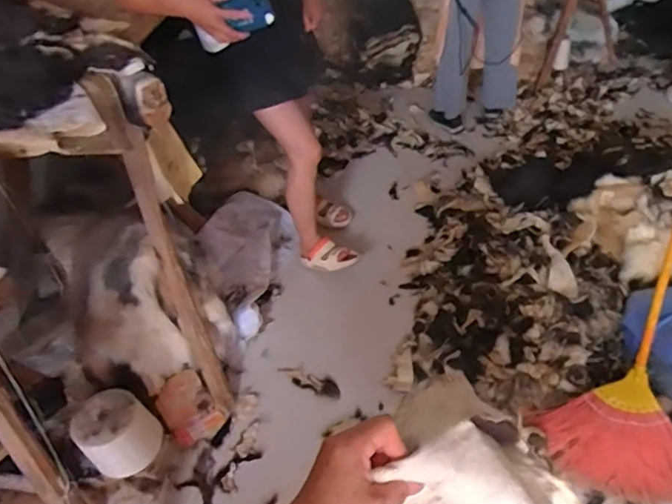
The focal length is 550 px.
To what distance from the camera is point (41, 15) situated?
1.235 m

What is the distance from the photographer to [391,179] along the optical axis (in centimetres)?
212.0

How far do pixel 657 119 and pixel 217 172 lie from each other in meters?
1.749

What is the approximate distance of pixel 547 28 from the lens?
232.9 cm

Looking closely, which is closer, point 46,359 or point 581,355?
point 581,355

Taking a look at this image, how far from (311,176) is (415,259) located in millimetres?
456

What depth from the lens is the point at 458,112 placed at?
224.9 cm

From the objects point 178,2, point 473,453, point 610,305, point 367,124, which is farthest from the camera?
point 367,124

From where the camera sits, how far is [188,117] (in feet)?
6.087

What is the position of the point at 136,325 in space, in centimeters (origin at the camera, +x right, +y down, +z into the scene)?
(-47.7, 17.9, 141.1)

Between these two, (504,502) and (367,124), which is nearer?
(504,502)

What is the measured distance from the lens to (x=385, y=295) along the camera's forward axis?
69.37 inches

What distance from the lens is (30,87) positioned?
101.1 cm

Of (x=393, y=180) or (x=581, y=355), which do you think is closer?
(x=581, y=355)

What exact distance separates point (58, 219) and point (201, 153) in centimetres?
61.4

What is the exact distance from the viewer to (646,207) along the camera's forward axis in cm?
150.5

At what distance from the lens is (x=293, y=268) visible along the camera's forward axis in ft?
6.180

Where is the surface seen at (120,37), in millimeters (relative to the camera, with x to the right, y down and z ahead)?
(-423, -429, 1182)

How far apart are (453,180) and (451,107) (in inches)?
14.41

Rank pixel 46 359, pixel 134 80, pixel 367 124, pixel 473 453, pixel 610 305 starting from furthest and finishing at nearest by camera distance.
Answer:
pixel 367 124 > pixel 46 359 > pixel 610 305 > pixel 134 80 > pixel 473 453

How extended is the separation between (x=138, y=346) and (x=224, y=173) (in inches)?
29.08

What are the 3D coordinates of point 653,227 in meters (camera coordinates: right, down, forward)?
(0.912, -0.073, 1.474)

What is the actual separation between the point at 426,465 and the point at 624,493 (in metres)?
1.058
